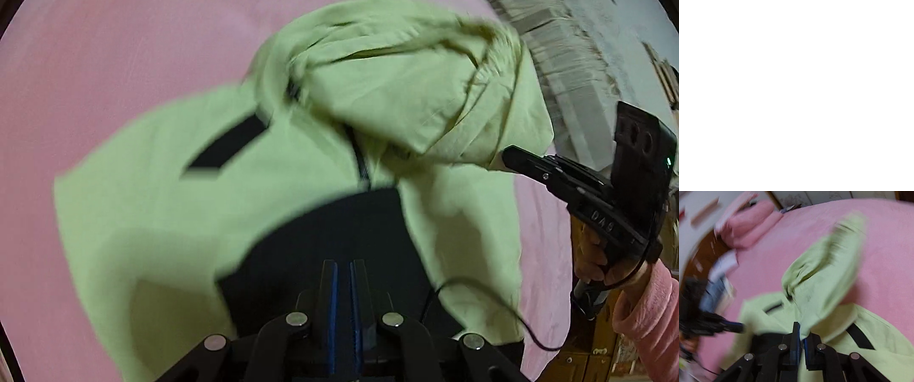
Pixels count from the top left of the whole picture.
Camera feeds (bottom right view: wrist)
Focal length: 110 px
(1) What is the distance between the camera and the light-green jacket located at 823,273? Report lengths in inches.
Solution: About 5.3 in
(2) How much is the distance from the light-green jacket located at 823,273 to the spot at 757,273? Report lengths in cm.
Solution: About 47.5 cm
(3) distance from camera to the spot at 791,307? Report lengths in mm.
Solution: About 302 mm
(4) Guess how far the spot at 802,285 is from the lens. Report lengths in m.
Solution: About 0.155 m
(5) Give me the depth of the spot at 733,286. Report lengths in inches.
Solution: About 24.2 in
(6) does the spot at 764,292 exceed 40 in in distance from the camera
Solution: No
